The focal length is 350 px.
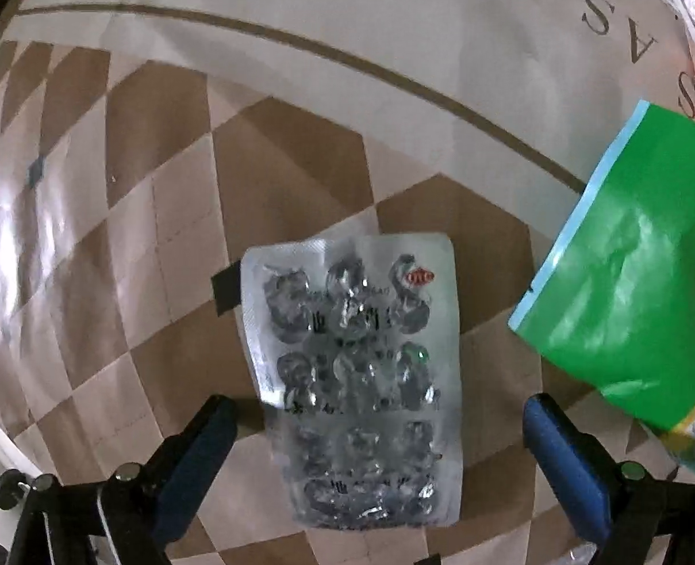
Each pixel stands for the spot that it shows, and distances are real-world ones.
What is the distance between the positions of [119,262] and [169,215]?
3.9 centimetres

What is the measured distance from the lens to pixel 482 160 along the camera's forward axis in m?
0.14

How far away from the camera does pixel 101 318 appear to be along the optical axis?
0.16 meters

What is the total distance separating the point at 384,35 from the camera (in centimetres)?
13.7

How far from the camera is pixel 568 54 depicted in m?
0.13

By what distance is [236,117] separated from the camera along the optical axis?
0.479 feet

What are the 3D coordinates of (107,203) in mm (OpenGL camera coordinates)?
(-130, 43, -154)

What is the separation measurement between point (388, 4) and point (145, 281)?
18.2 cm

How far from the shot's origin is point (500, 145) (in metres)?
0.14

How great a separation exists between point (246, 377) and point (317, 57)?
0.15 metres

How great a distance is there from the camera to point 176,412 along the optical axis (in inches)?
6.25

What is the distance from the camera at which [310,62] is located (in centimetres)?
14.1

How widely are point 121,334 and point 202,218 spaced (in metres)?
0.08

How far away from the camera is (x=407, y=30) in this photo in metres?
0.14

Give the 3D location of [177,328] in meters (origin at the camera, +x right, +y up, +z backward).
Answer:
(-0.083, -0.021, -0.156)

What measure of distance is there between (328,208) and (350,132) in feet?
0.12

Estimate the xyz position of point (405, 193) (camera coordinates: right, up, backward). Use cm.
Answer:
(2.4, 3.7, -14.3)

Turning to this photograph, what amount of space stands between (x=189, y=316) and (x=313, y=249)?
0.238ft
